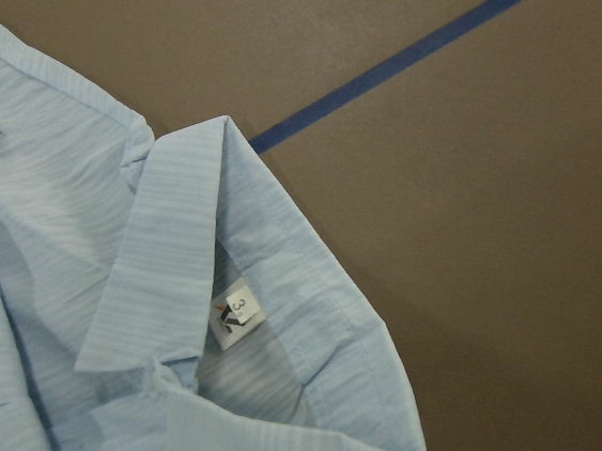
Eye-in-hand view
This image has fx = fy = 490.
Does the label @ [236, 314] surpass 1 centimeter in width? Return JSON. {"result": true}
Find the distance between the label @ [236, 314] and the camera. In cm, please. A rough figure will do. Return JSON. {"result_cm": 22}
